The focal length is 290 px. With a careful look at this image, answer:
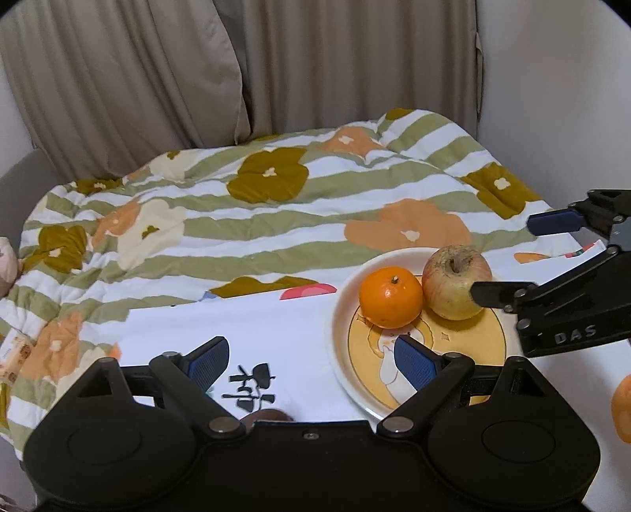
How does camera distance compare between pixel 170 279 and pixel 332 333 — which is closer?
pixel 332 333

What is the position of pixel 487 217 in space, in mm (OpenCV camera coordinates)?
(432, -138, 619)

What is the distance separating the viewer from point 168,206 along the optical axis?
82.1 cm

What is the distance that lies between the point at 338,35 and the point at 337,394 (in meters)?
1.204

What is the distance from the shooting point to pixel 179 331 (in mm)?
315

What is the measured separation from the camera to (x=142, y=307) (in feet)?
1.985

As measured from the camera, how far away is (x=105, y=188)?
106.8cm

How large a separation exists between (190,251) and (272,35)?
875 millimetres

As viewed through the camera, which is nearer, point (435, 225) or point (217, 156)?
point (435, 225)

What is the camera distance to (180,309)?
345 millimetres

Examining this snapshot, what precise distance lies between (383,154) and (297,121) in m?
0.459

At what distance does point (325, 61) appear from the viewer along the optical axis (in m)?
0.948

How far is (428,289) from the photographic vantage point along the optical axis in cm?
25.5

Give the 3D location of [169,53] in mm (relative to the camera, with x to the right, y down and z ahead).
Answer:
(-529, -820, 768)

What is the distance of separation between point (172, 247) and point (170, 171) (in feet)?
1.689

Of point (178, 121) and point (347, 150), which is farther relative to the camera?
point (178, 121)

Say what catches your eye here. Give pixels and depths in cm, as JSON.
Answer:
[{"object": "reddish-yellow apple", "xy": [456, 288], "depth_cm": 23.4}, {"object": "orange", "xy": [391, 297], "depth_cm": 25.3}, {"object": "striped floral quilt", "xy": [256, 221], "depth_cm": 73.7}]

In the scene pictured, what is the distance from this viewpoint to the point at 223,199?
81.9 centimetres
